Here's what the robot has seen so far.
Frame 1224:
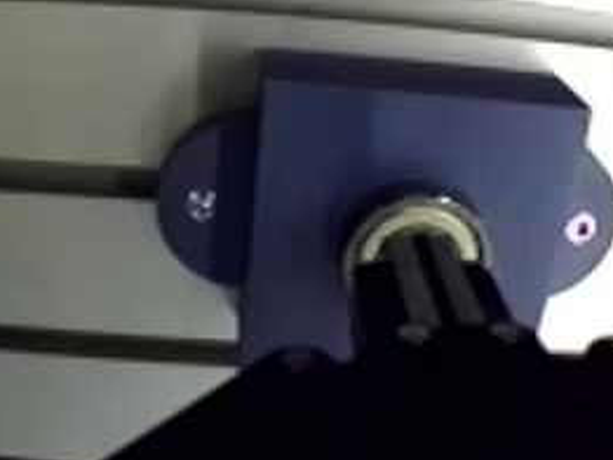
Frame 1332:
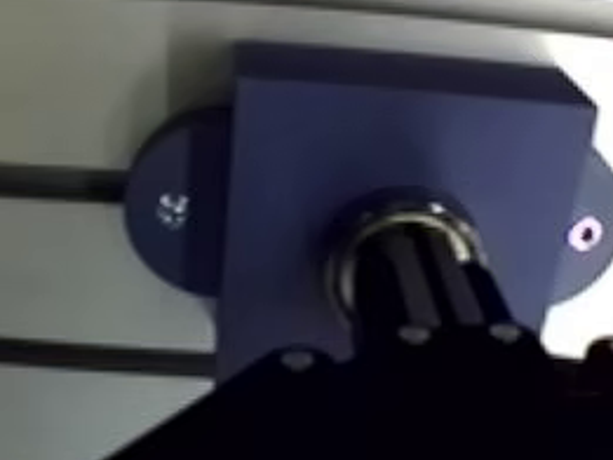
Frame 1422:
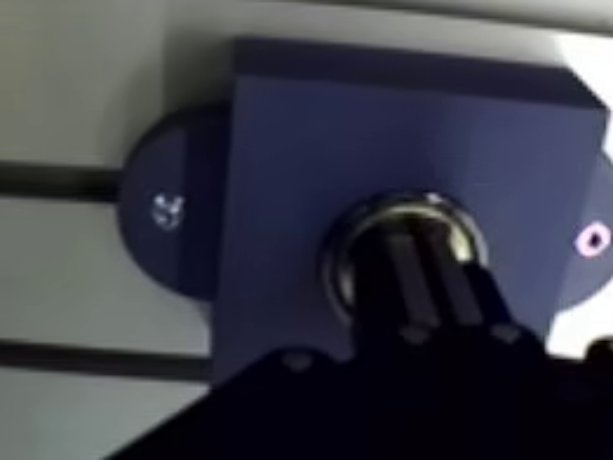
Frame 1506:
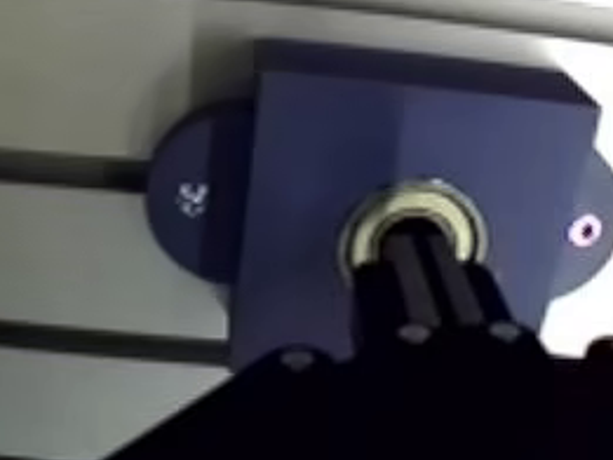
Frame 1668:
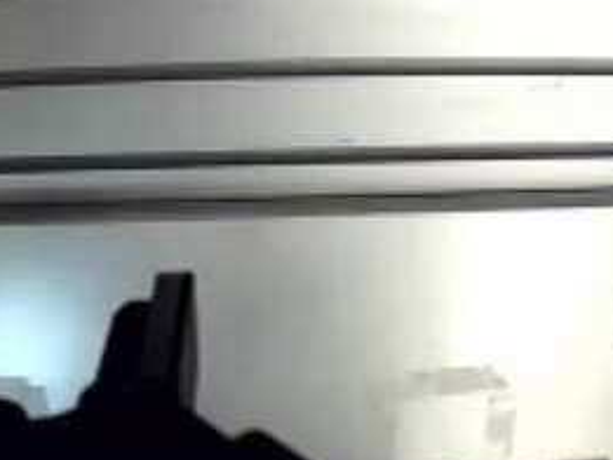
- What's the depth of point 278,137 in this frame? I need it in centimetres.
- around 48.9 cm
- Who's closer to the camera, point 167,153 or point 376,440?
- point 167,153
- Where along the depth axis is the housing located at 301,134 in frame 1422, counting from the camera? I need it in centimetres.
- around 16.8 cm
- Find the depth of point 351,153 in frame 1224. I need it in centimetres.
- around 19.6 cm
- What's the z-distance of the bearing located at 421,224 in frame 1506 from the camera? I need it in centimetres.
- around 18.7 cm
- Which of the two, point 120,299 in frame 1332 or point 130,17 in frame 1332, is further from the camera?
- point 120,299 in frame 1332
